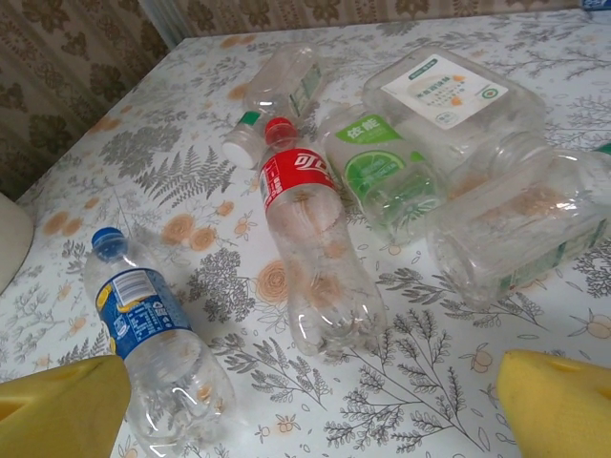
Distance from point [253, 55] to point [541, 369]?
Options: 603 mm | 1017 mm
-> 603 mm
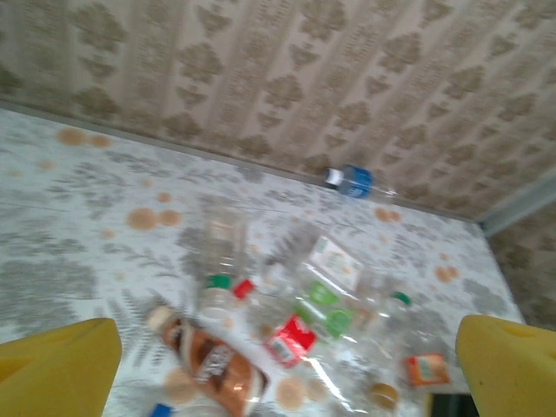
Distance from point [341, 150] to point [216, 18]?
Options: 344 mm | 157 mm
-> 344 mm
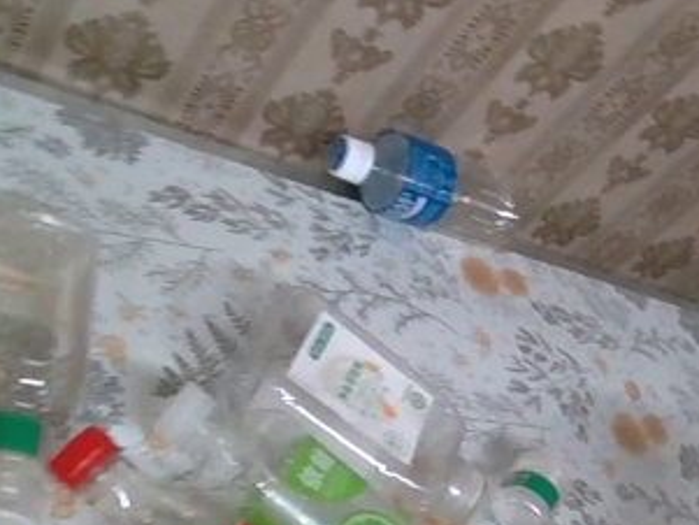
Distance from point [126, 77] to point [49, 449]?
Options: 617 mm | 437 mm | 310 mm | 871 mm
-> 310 mm
